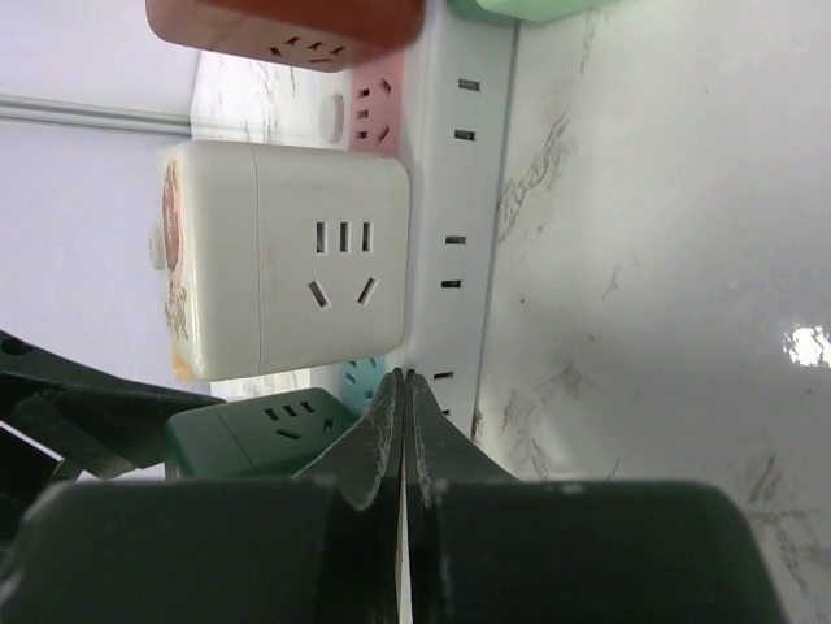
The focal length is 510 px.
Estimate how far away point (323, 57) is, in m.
0.147
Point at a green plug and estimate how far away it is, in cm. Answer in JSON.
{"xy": [266, 436], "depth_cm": 15.4}
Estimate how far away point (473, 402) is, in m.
0.169
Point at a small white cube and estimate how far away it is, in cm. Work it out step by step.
Location: (283, 241)
Endpoints: (273, 372), (283, 147)
Size in pixels = sqrt((283 - 273)^2 + (372 - 147)^2) = 225 px
True size ≈ 5.7 cm
Distance from the camera = focal length * true size / size in pixels = 510 * 5.7 / 225 = 12.9 cm
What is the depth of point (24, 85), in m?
0.733
